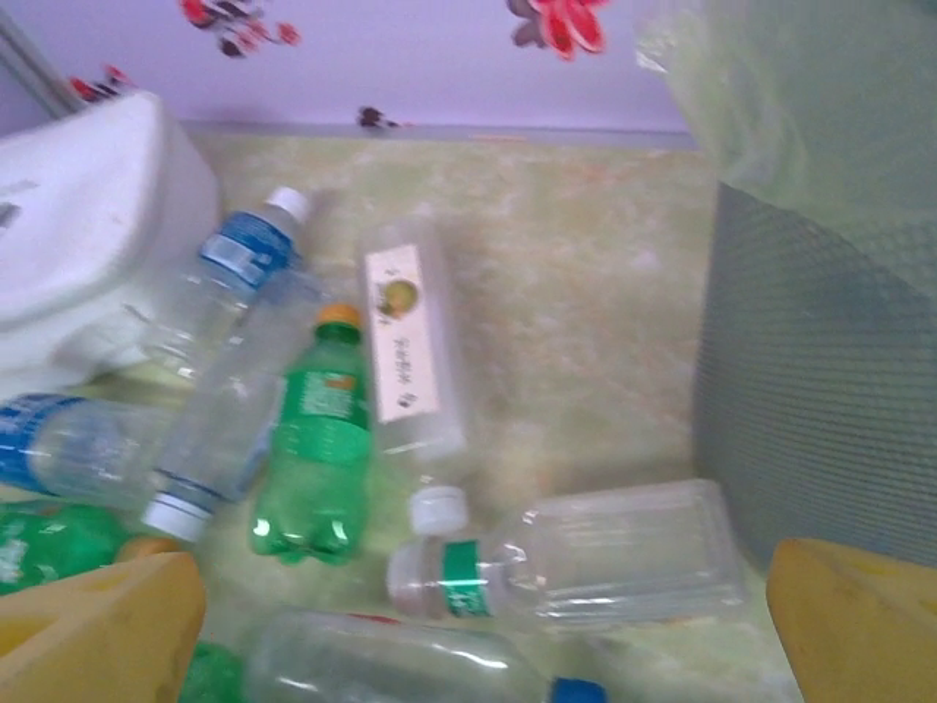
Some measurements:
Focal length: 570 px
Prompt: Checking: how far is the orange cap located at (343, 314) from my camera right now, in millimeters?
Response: That's 372 millimeters.

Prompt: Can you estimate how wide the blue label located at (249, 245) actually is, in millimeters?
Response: That'd be about 52 millimeters.

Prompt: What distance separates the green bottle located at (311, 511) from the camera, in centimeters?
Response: 29.3 centimeters, roughly.

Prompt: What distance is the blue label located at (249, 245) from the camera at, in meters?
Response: The blue label located at (249, 245) sits about 0.402 meters away.

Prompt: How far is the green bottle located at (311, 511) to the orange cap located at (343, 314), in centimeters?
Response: Around 13.3 centimeters.

